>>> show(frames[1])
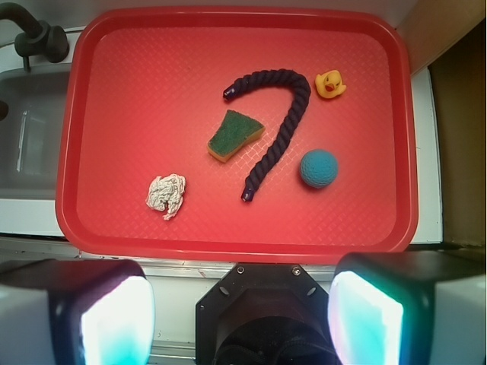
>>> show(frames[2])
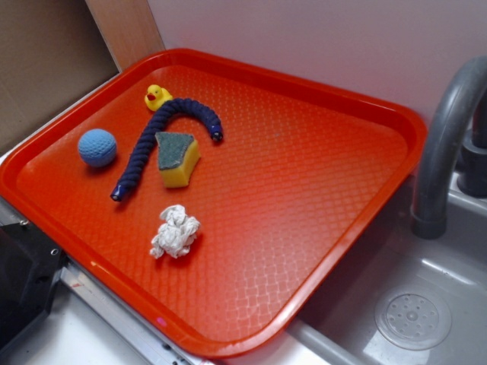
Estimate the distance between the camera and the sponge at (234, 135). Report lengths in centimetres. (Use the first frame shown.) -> approx. 26.0 cm
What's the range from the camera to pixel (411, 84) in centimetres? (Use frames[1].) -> approx. 28.1 cm
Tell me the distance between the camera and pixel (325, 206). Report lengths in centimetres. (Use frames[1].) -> approx. 26.6 cm
